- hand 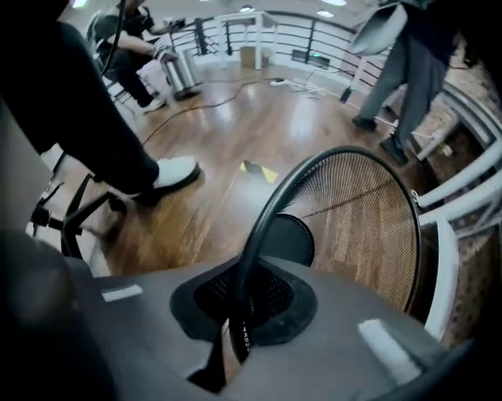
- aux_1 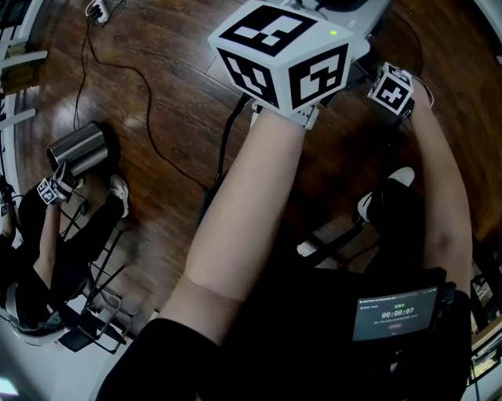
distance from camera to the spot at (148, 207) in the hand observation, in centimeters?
It's roughly 35.9 centimetres from the lens.
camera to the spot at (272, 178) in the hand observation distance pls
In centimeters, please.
Roughly 40.2 centimetres.
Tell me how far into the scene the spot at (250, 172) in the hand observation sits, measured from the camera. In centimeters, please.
I'd say 40.9 centimetres.
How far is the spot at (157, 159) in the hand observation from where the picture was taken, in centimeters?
44.1 centimetres or so.
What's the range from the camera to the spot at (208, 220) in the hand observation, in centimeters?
Close to 34.6 centimetres.
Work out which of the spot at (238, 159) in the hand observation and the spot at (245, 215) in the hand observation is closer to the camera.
The spot at (245, 215) in the hand observation sits closer.
